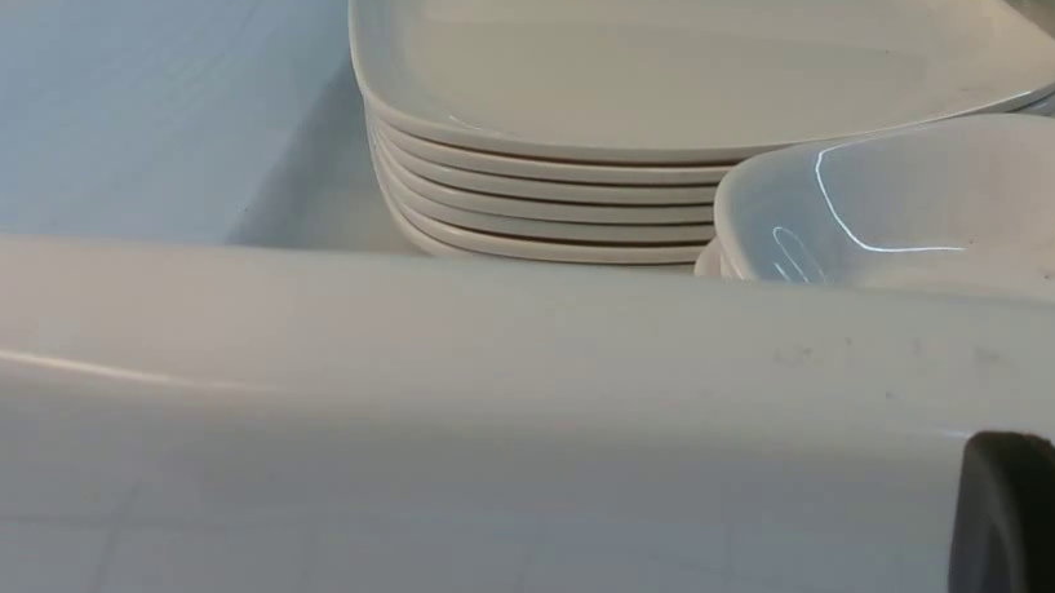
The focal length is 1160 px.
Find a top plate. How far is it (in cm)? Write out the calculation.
Position in the image: (723, 20)
Opposite edges: (350, 30), (1009, 6)
Span in pixels = √((1009 − 350)² + (30 − 6)²) = 659 px
Actual span ≈ 24.4 cm
Distance = focal length × actual span ÷ span in pixels = 1160 × 24.4 ÷ 659 = 42.9 cm
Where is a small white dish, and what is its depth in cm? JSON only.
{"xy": [982, 204], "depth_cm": 31.4}
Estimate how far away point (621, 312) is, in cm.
14.2
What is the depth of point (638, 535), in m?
0.143
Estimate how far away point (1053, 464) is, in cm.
10.5
